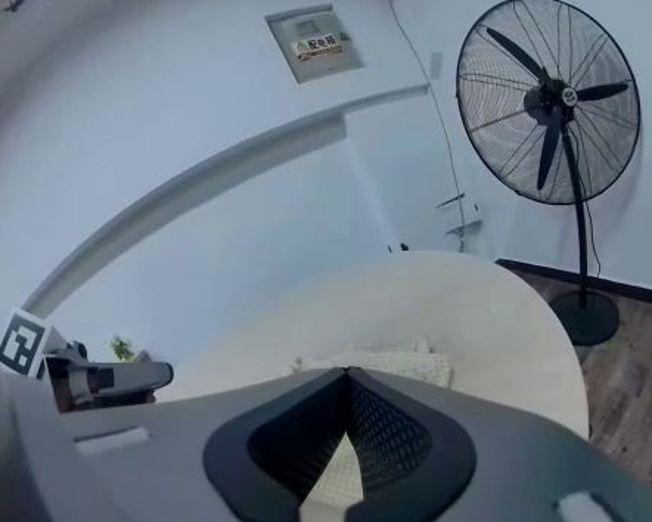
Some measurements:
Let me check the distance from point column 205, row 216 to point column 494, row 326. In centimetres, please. 130.1
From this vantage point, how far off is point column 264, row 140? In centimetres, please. 111.2
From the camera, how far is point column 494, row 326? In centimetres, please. 24.7
